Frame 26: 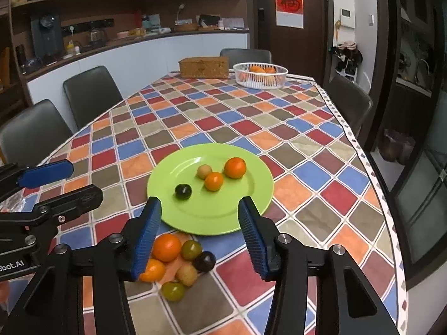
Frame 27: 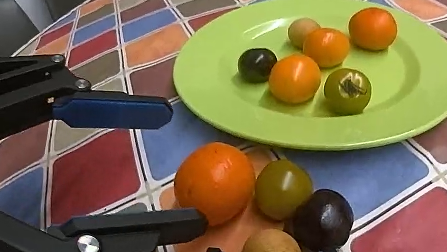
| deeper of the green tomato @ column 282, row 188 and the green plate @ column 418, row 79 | green plate |
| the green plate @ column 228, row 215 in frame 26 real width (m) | 0.214 |
